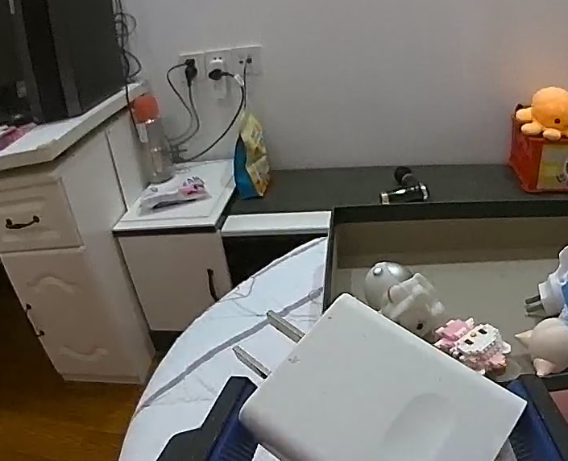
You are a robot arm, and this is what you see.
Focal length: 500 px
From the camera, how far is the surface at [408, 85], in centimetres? 133 centimetres.
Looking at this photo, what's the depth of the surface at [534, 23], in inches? 46 inches.
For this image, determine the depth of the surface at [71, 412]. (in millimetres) 1275 millimetres.
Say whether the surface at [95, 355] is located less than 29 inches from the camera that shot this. Nope.
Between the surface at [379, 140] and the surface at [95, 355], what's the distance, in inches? 40 inches.
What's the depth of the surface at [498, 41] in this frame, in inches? 48 inches.
